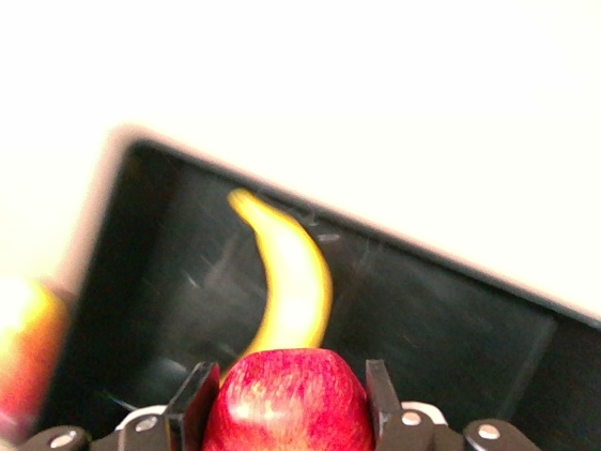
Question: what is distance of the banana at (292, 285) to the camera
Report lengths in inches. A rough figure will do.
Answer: Looks like 12 inches.

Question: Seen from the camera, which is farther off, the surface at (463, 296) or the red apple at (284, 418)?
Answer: The surface at (463, 296) sits farther back.

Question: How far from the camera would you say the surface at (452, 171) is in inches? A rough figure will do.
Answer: It's about 12 inches away.

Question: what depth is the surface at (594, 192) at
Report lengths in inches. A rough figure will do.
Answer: Maybe 12 inches.

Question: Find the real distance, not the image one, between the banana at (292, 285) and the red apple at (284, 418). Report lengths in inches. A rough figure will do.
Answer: About 7 inches, straight-line.

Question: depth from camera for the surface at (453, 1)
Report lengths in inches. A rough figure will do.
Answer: Its depth is about 11 inches.

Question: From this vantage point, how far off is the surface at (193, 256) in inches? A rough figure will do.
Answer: About 13 inches from the camera.

